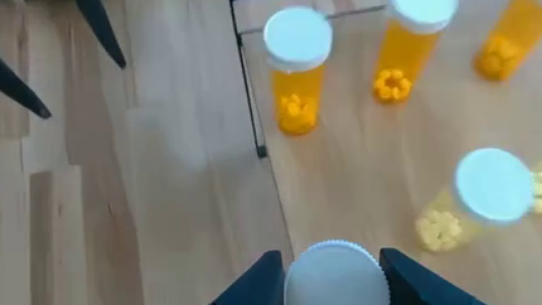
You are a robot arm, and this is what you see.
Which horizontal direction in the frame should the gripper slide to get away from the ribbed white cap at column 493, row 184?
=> Left
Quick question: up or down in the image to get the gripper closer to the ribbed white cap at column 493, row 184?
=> Up
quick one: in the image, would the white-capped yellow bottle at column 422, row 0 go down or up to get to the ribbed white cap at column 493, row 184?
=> Down
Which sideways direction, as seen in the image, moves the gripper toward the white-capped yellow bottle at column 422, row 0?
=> Right
